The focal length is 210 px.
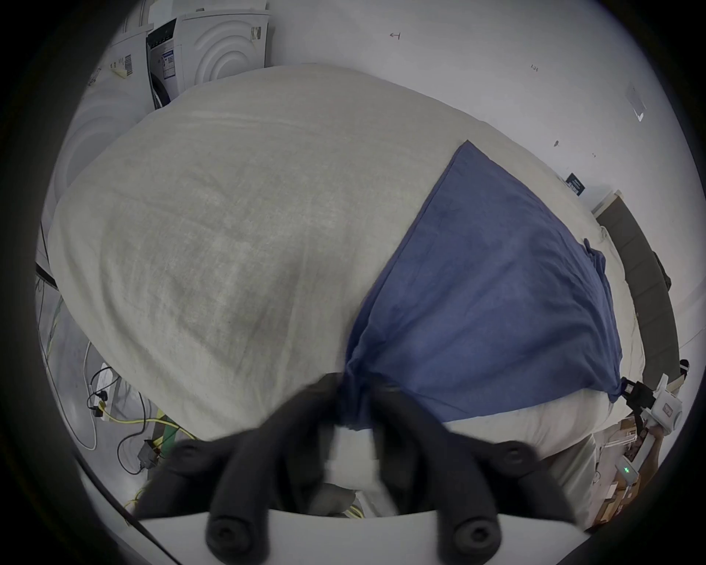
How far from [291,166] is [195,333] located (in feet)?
0.585

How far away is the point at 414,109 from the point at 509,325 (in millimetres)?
517

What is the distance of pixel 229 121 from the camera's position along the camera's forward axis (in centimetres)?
21.8

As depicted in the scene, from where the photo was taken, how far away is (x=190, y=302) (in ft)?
0.381

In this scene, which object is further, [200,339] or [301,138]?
[301,138]

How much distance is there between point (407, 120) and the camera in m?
0.319

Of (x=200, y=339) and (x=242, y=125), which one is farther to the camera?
(x=242, y=125)

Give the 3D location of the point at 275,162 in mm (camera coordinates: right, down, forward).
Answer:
(-83, -130, 189)

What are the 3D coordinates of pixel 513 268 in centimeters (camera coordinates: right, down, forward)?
(19.3, -1.8, 20.5)

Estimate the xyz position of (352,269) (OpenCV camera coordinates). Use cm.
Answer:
(-0.1, -1.0, 15.2)

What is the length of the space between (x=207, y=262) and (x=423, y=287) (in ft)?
0.557

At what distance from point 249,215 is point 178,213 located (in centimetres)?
7.6

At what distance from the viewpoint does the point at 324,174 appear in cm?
19.2

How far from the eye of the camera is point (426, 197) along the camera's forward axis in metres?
0.210

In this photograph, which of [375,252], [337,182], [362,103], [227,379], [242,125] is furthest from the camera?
[362,103]

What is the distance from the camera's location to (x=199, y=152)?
7.04 inches

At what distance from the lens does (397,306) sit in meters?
0.150

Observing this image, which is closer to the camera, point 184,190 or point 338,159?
point 184,190

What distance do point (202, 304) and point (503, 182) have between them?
46.5cm

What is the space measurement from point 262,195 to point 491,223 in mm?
265

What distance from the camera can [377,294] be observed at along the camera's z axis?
148 millimetres

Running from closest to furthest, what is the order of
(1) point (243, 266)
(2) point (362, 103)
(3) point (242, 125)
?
(1) point (243, 266)
(3) point (242, 125)
(2) point (362, 103)

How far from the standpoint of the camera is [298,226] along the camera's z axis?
15.9 centimetres
